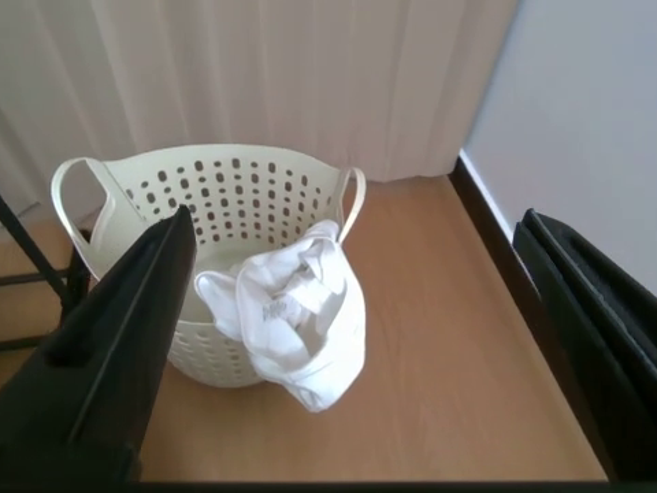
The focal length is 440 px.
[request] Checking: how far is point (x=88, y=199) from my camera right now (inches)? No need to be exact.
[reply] 42
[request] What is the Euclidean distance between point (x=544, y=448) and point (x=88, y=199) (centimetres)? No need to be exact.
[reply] 115
